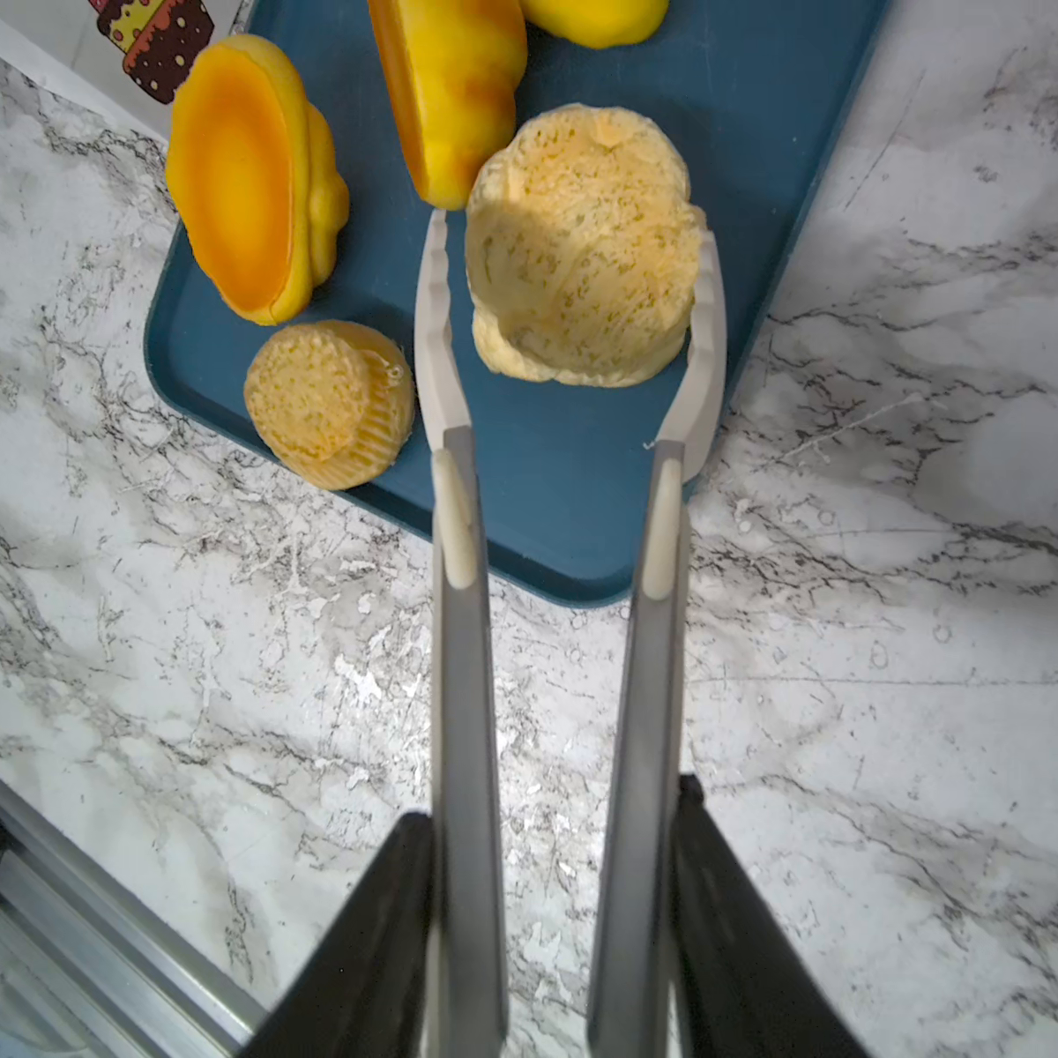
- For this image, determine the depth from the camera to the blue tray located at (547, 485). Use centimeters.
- Looks like 24.5 centimeters.
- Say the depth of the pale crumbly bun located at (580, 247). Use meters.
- Estimated at 0.178 meters.
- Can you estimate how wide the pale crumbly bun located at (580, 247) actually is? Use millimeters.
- Probably around 72 millimeters.
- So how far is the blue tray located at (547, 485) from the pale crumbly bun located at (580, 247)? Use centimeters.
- It comes to 9.2 centimeters.
